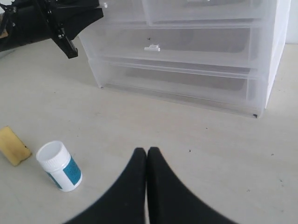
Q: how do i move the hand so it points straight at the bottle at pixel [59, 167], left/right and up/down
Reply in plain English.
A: Move the gripper 11.1 cm left and 10.9 cm down.
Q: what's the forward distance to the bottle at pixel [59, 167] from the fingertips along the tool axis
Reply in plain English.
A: Looks like 14.8 cm.
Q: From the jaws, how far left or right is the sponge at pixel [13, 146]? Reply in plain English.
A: About 22.6 cm left, I think.
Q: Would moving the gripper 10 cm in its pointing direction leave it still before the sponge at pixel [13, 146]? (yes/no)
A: yes
